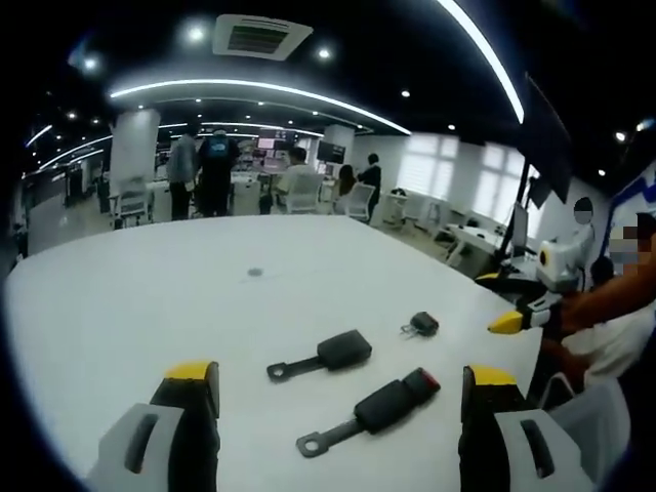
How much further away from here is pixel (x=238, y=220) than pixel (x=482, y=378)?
~84.3 centimeters.
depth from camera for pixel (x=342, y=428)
~20.6 centimeters.
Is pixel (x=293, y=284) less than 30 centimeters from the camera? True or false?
False.
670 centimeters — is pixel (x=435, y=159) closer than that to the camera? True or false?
True.
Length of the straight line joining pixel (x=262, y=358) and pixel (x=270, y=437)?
~13.0 centimeters.
